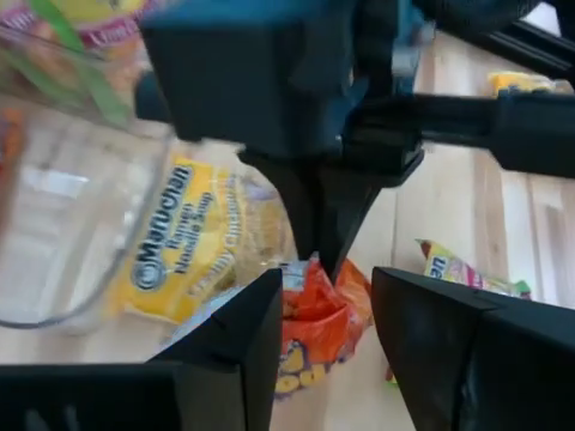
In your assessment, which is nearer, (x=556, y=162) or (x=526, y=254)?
(x=556, y=162)

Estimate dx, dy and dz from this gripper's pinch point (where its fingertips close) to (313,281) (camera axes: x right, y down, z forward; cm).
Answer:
(0.0, 1.0, 6.6)

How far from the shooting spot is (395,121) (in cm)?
14.7

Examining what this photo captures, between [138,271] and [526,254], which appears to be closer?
[138,271]

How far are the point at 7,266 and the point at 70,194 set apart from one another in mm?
66

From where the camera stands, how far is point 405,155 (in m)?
0.145

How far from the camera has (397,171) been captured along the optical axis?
144 millimetres

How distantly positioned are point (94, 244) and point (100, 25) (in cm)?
15.8

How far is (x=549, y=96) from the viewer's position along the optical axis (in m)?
0.116

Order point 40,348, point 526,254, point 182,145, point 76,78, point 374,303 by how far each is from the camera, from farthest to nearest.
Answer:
point 526,254 → point 182,145 → point 76,78 → point 40,348 → point 374,303

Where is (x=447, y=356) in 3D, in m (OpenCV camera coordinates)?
(0.027, 0.024, 0.065)

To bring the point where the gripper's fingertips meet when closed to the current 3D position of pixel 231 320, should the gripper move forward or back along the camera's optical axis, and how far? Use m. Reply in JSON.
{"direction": "back", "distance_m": 0.037}

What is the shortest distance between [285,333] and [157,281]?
123 millimetres

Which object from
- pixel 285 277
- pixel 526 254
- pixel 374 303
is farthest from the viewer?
pixel 526 254

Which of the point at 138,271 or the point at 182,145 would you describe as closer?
the point at 138,271

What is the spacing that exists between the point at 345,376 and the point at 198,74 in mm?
270

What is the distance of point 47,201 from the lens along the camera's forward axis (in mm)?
293

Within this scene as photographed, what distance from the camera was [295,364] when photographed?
173mm

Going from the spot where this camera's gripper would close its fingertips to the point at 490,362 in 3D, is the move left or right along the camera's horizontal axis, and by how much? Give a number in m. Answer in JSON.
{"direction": "right", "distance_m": 0.018}

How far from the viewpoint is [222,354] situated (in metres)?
0.060

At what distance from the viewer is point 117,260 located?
27.5cm

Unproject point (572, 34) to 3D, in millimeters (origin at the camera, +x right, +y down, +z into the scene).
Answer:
(429, -274, 577)

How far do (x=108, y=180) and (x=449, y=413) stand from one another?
12.23 inches

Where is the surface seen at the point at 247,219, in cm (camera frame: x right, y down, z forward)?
(-3.0, 0.3, 29.3)

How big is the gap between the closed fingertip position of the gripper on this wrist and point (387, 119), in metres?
0.074

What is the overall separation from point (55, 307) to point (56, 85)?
0.175 meters

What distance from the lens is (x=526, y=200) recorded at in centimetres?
45.8
